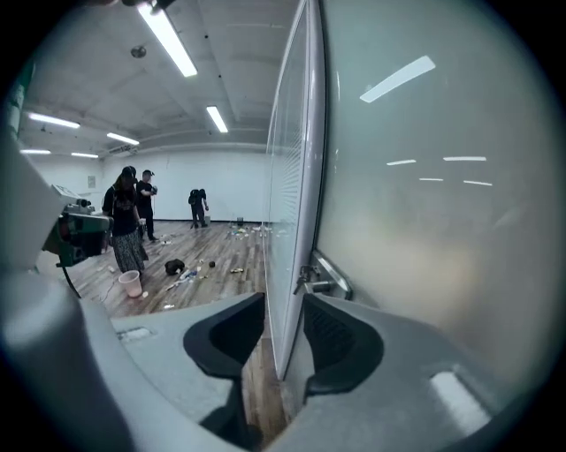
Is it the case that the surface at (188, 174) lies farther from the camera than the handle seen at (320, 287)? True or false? True.
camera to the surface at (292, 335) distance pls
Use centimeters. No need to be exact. 47 cm.
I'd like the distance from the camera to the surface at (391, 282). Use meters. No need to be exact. 0.13 m.
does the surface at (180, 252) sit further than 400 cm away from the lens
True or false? False.
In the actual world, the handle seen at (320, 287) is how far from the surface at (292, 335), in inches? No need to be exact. 16 in.
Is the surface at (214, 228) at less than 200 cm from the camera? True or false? False.
